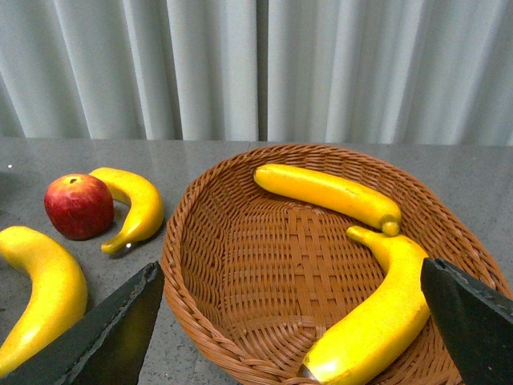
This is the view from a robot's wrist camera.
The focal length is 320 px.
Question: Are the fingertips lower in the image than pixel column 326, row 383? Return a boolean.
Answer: False

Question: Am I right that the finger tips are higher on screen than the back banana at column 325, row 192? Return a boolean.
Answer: False

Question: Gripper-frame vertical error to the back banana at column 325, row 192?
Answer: Down by 11.3cm

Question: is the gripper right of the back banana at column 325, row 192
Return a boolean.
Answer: False

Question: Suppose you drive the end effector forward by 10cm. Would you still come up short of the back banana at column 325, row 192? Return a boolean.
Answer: True

